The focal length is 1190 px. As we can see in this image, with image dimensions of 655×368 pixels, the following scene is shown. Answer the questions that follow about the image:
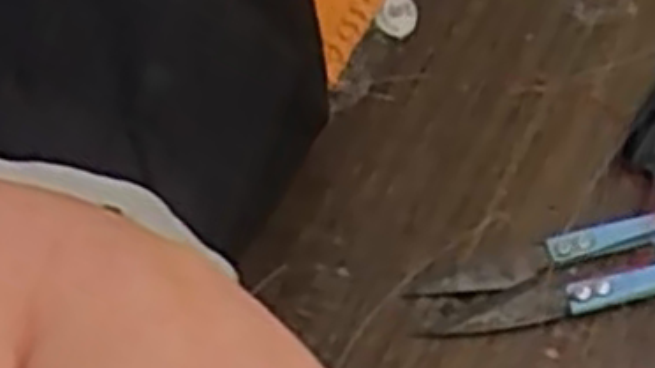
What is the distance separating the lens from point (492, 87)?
0.316m

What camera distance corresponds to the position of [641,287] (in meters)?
0.270

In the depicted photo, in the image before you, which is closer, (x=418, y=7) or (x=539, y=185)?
(x=539, y=185)

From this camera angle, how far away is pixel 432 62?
1.060 feet

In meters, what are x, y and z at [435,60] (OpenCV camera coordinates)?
(0.030, -0.034, 0.325)

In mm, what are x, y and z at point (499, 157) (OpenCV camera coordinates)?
(44, -7, 303)

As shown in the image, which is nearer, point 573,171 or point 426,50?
point 573,171

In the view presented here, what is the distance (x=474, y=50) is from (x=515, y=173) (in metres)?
0.044

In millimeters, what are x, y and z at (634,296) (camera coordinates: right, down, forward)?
(71, 26, 271)

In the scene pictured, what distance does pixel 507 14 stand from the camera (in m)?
0.333

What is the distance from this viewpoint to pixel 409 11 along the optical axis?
0.334 m

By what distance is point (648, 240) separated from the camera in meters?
0.279

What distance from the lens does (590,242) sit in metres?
0.281

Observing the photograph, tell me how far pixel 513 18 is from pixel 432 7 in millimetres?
23

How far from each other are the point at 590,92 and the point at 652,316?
0.221 feet

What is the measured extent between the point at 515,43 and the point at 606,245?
0.072 meters

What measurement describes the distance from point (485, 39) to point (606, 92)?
3.9 centimetres

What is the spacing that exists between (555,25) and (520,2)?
13 mm

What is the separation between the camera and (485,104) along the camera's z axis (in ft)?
1.026

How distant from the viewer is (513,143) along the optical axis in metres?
0.304

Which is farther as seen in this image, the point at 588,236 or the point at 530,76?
the point at 530,76
